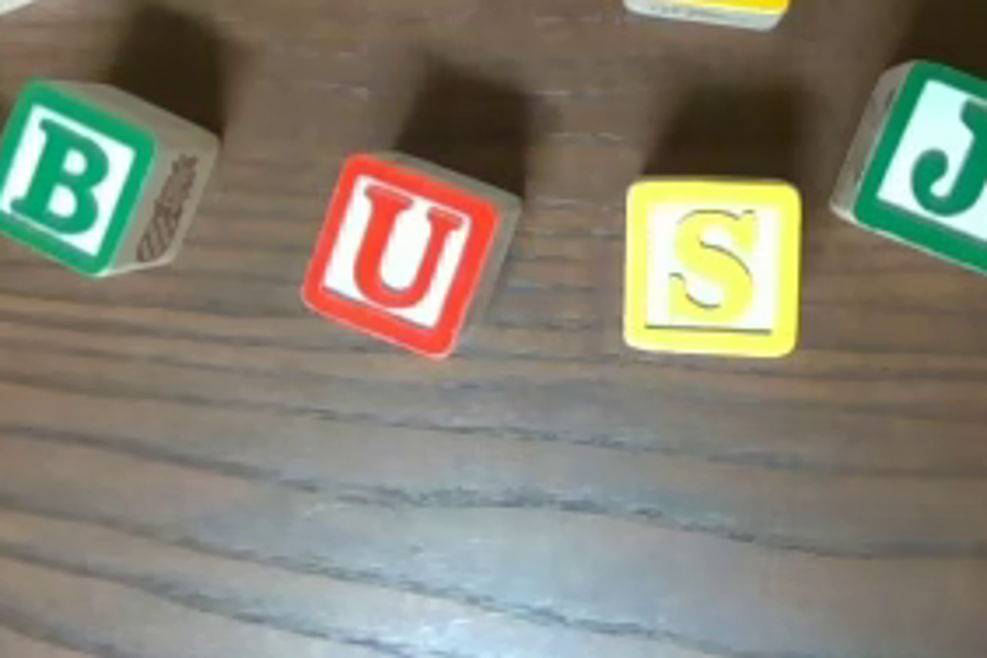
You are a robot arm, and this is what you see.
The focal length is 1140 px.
If the left and right halves of the photo were swapped, would the green-topped cube at (960, 152) end up in the left half?
=> yes
A person facing toward the camera: which side of the green-topped cube at (960, 152) is the yellow cube at (712, 302) on for them, right or left?
=> right
Rotate this image 180 degrees: would the yellow cube at (712, 302) then appear lower than the green-topped cube at (960, 152)?
=> no
